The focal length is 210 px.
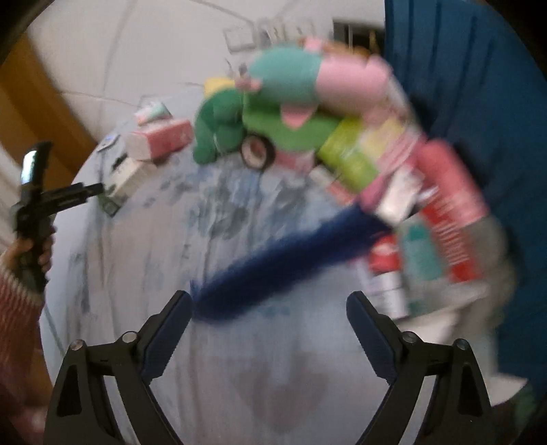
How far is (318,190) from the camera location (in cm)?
27.2

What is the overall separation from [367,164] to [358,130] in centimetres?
4.2

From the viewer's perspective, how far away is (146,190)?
34.2 centimetres

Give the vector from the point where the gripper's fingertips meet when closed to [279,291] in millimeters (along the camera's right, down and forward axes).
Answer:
(7, 33, 99)

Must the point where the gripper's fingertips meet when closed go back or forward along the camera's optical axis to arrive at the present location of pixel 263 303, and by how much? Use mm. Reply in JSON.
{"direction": "forward", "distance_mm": 96}

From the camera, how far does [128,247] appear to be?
0.290 m

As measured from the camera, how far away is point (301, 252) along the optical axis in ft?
0.785

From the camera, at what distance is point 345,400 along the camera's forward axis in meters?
0.161

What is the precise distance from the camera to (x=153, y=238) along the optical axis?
0.290 meters

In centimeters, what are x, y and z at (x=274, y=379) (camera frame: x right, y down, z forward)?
(0.2, 16.6, 18.9)

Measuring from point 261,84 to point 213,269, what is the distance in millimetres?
226

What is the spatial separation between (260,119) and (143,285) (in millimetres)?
283

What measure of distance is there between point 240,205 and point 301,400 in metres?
0.260

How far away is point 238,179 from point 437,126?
1.041 ft

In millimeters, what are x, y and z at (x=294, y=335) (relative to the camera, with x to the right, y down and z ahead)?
(24, 116, 207)

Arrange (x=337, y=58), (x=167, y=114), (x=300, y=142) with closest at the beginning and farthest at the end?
1. (x=337, y=58)
2. (x=300, y=142)
3. (x=167, y=114)

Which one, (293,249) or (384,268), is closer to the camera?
(384,268)

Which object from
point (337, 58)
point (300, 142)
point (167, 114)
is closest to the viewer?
point (337, 58)

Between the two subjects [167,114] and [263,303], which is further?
[167,114]

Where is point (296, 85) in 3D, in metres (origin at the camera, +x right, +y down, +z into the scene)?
(0.027, -0.153, 0.186)

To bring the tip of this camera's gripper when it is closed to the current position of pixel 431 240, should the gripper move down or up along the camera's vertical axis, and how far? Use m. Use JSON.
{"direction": "up", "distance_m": 0.025}

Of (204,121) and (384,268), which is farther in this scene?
(204,121)

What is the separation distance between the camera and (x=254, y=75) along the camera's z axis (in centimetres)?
18.2

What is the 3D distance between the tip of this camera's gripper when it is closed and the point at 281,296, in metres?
0.105

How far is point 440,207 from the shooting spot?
0.156m

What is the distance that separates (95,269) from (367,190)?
45.3cm

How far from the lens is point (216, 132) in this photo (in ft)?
0.902
